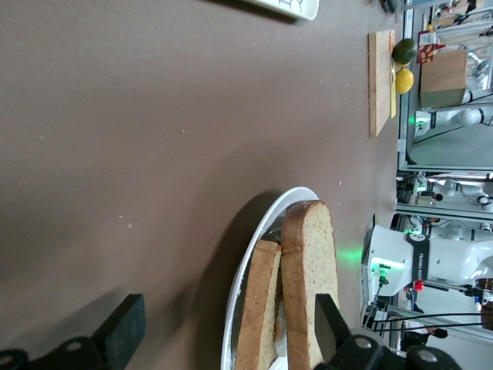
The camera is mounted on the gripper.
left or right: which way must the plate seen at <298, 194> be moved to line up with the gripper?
left
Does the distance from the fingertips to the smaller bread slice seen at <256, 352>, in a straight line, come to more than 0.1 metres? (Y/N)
N
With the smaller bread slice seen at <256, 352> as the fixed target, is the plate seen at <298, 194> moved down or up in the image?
down
